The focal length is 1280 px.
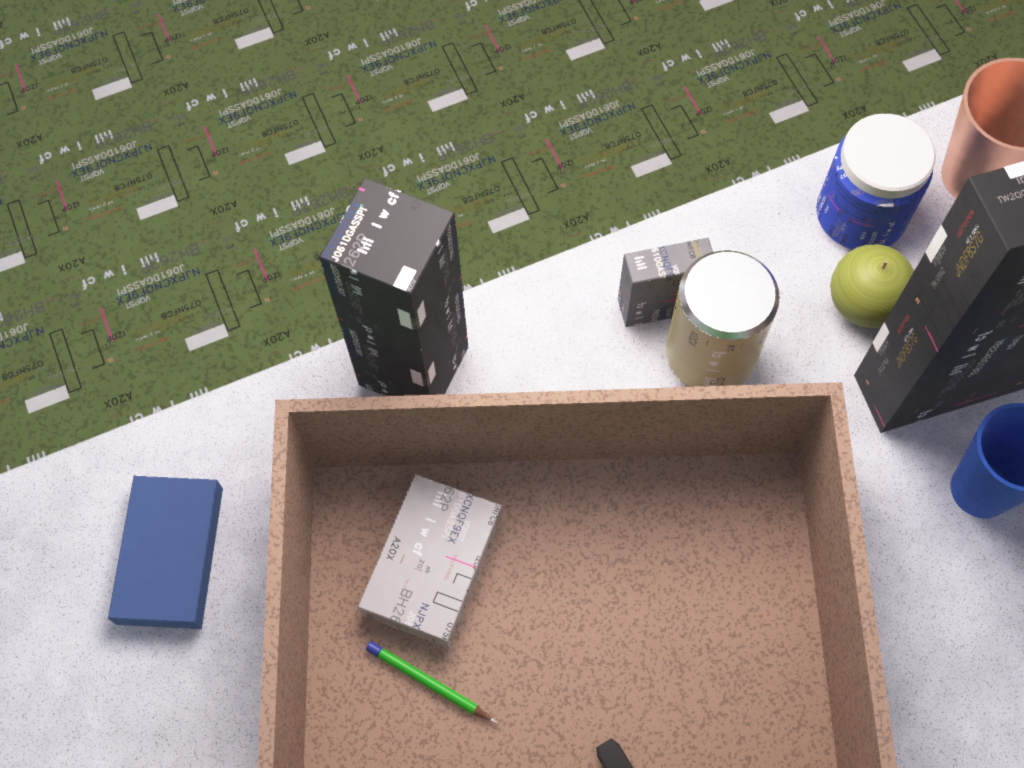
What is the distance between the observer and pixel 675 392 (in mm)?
902

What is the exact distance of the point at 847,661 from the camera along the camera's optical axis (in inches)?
34.47

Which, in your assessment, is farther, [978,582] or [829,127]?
[829,127]

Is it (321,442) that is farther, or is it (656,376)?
(656,376)

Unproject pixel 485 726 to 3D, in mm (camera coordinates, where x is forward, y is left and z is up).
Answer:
(927, 19, -248)

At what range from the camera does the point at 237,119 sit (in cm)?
196.3

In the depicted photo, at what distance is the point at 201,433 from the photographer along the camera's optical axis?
1.023 metres

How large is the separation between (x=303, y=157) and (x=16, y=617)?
1.100 metres

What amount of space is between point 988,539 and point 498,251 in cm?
101.5

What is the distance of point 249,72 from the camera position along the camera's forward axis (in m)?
1.998

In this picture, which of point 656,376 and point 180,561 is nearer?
point 180,561

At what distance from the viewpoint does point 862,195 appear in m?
1.009

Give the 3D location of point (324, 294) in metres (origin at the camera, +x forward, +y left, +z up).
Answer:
(1.843, 0.270, 0.129)

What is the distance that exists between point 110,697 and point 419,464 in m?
0.286

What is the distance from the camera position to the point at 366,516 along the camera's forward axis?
0.991 meters

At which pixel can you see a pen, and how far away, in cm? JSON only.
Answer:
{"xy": [427, 681], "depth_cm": 93.3}

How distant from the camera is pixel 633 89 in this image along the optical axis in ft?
6.483

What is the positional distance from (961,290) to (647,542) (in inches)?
12.02
